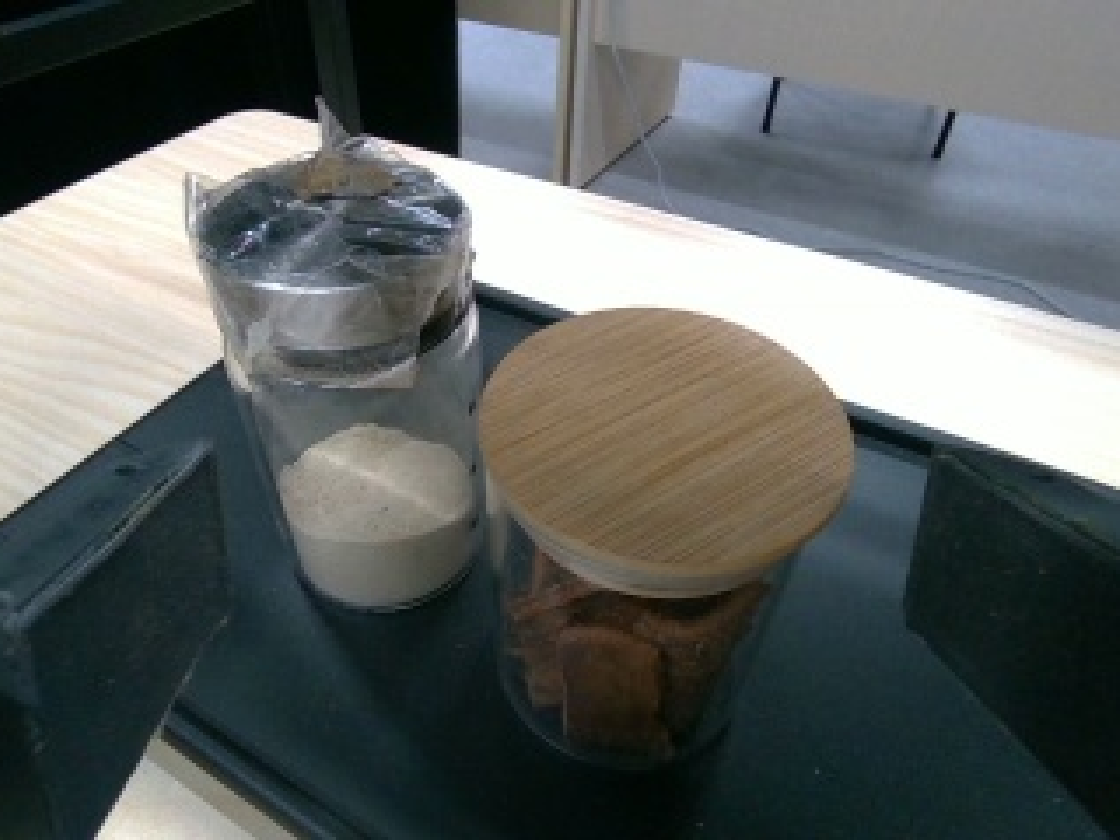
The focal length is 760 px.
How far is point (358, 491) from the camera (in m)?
0.176
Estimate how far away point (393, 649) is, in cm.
20.5
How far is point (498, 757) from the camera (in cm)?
18.4
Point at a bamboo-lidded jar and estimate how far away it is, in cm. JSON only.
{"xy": [666, 435], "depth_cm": 13.7}
